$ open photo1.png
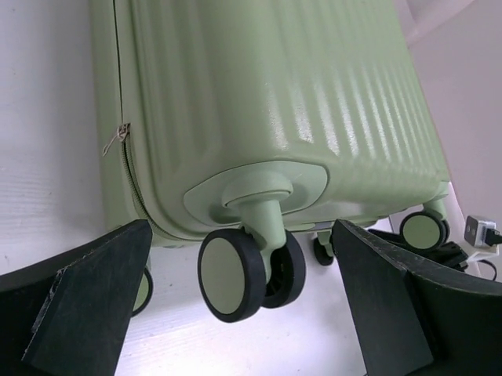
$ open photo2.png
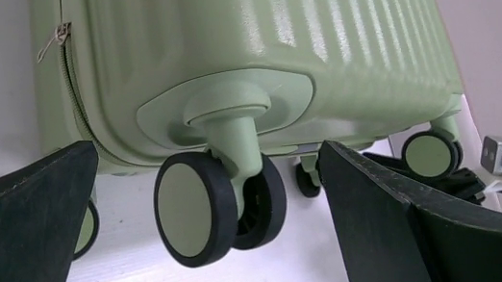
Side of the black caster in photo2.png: left.
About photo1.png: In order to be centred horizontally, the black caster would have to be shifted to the right.
